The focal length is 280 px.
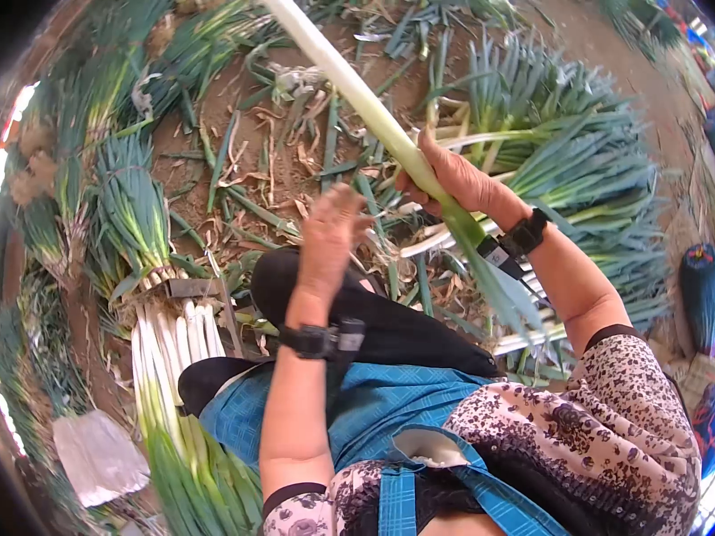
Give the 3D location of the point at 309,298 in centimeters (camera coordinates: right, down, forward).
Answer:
(-5.2, 3.4, 29.9)

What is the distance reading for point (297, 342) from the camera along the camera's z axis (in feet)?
0.939

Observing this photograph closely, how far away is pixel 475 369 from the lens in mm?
358

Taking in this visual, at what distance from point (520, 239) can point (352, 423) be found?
11.95 inches

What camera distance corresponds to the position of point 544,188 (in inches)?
23.59

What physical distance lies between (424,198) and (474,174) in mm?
71

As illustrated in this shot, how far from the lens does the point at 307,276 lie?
0.305 meters

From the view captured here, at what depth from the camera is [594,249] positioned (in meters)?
0.649

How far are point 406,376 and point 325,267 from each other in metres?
0.165

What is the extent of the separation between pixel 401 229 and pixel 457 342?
0.473 m

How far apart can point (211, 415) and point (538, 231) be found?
1.770ft

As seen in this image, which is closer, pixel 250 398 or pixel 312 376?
pixel 312 376

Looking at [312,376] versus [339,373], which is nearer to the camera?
[312,376]

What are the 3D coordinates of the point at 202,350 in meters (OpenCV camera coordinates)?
(-0.369, 0.189, 0.553)

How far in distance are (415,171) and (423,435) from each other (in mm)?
295

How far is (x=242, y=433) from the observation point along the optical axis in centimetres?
35.4

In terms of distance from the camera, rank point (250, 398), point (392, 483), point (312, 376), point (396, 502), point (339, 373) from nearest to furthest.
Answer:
point (396, 502) < point (392, 483) < point (312, 376) < point (339, 373) < point (250, 398)

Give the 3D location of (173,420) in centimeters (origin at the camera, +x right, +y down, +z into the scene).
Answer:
(-42.9, 34.0, 45.0)

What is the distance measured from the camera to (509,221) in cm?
29.0

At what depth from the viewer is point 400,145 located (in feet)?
0.957

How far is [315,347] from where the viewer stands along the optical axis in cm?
29.2

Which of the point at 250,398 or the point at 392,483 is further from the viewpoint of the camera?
the point at 250,398

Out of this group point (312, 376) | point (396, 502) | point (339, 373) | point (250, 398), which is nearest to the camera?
point (396, 502)
